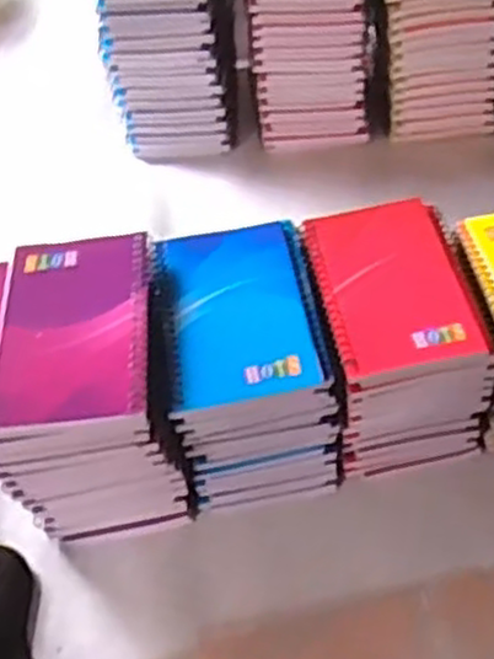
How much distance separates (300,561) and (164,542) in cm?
8.7

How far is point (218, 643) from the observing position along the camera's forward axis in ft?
1.677

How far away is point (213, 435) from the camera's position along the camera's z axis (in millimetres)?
510

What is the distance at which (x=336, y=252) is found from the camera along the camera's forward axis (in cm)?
54.3

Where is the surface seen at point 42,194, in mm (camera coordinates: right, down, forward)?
(-176, -116, 771)

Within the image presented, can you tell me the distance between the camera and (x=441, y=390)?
0.515 metres

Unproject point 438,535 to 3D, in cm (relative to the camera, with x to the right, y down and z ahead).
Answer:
(11.7, 12.6, 53.3)

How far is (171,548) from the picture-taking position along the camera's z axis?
553 millimetres

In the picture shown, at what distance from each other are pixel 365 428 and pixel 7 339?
215mm

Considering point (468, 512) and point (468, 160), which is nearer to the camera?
point (468, 512)

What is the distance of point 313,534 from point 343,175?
342 millimetres

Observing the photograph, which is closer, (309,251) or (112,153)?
(309,251)

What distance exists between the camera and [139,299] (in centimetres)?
50.0

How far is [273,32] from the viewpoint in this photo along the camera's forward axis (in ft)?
2.275

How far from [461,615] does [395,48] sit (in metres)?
0.441

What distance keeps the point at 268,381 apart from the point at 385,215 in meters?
0.151

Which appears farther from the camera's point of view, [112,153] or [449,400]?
[112,153]

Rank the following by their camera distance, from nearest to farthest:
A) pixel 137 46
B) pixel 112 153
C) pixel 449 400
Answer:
pixel 449 400
pixel 137 46
pixel 112 153

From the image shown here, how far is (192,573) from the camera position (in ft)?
1.773

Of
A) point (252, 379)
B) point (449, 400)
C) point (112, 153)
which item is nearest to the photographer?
point (252, 379)

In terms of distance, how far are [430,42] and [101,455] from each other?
43.7 cm

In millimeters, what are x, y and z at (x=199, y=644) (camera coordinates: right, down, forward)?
(-27, 181, 512)

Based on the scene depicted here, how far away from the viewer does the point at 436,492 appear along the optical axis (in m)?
0.549
